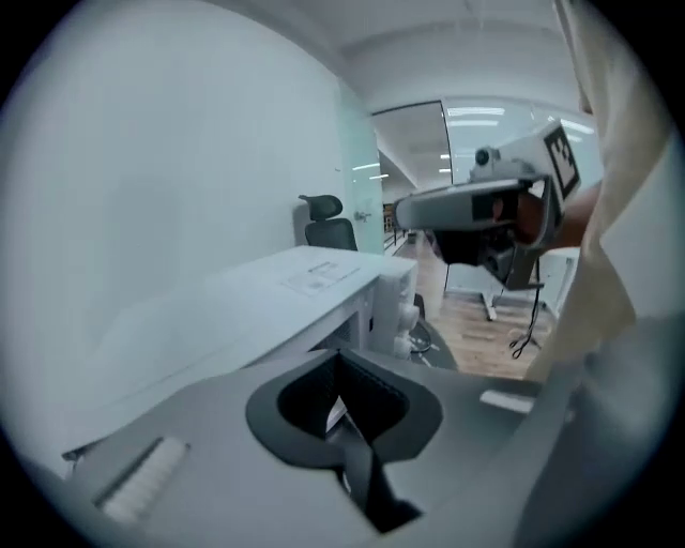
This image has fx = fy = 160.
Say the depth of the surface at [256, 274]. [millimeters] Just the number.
239
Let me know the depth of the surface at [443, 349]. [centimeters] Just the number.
36.0
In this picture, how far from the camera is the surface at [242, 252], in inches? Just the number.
26.1
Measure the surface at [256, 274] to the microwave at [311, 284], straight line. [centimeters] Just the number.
11.3
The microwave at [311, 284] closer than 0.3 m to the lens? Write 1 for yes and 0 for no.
1
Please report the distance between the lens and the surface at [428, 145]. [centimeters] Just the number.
341.6
